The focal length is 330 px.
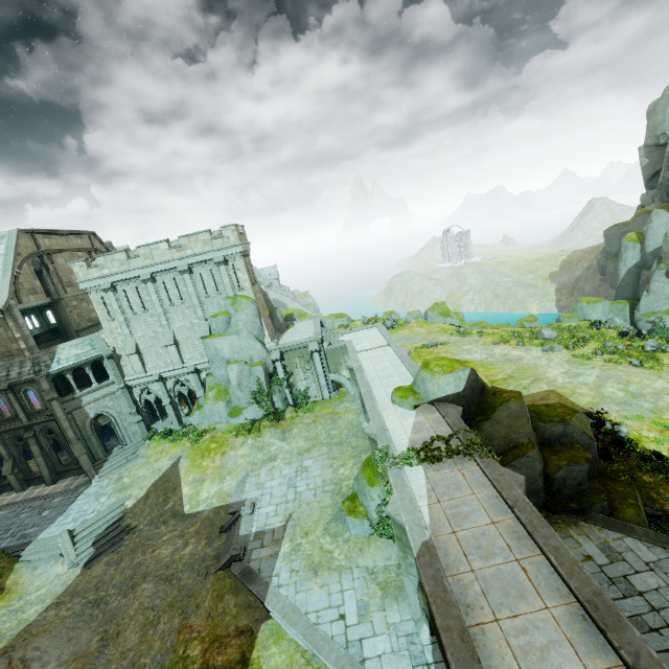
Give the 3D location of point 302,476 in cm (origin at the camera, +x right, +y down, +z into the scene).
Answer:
(-213, 945, 2233)

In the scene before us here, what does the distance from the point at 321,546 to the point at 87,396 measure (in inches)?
947

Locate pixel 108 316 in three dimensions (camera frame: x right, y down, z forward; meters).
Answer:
(-19.59, -1.58, 28.95)

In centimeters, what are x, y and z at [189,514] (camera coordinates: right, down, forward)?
(-966, 1204, 2233)

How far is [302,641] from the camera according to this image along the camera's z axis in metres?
13.1

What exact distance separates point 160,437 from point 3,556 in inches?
457

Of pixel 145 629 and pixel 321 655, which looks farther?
pixel 145 629

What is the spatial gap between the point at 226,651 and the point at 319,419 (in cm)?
1577

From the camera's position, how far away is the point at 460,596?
354 inches

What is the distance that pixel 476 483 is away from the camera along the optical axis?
12.5m

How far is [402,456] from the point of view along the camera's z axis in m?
14.2

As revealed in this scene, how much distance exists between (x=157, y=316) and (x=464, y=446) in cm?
2656

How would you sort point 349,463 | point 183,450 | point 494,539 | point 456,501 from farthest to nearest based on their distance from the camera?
1. point 183,450
2. point 349,463
3. point 456,501
4. point 494,539

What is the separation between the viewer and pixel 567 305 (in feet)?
191

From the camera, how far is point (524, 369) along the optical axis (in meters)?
28.7

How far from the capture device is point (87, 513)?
77.6 feet

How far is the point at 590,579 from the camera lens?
848cm

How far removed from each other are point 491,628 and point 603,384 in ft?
74.7

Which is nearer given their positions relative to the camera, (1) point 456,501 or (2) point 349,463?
(1) point 456,501

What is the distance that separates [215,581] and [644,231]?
47.3 m

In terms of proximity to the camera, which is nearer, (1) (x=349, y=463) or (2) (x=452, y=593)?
(2) (x=452, y=593)

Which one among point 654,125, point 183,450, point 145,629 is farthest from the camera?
point 654,125

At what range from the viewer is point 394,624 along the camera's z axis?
13.0 meters
